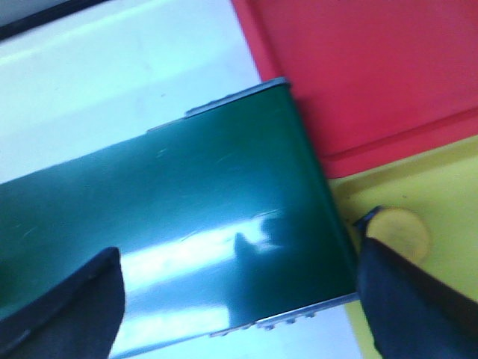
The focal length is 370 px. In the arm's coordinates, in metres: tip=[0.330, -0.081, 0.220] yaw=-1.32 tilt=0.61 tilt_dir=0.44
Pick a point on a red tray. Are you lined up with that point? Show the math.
Red tray: at (382, 72)
Where the gripper would land, going straight down: (271, 266)
Error right in the picture ≈ 0.100 m
Error up in the picture ≈ 0.162 m
Picture right, in the arm's axes = (cos(yaw), sin(yaw)) = (cos(-1.32), sin(-1.32)) = (0.248, -0.969)
Picture up, in the arm's axes = (-sin(yaw), cos(yaw)) = (0.969, 0.248)
Move = error right · picture right + error up · picture up = 0.100 · (0.248, -0.969) + 0.162 · (0.969, 0.248) = (0.182, -0.057) m
Goal = tip + move = (0.330, -0.081) + (0.182, -0.057) = (0.512, -0.138) m
Length of the move = √(0.182² + (-0.057)²) = 0.191 m
Lined up (within 0.02 m)? 0.191 ≥ 0.02, so no
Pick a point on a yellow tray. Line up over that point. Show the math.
Yellow tray: at (434, 183)
Where the gripper would land, going straight down: (271, 266)
Error right in the picture ≈ 0.132 m
Error up in the picture ≈ 0.064 m
Picture right, in the arm's axes = (cos(yaw), sin(yaw)) = (cos(-1.32), sin(-1.32)) = (0.248, -0.969)
Picture up, in the arm's axes = (-sin(yaw), cos(yaw)) = (0.969, 0.248)
Move = error right · picture right + error up · picture up = 0.132 · (0.248, -0.969) + 0.064 · (0.969, 0.248) = (0.095, -0.112) m
Goal = tip + move = (0.330, -0.081) + (0.095, -0.112) = (0.425, -0.193) m
Length of the move = √(0.095² + (-0.112)²) = 0.147 m
Lined up already (within 0.02 m)? 0.147 ≥ 0.02, so no
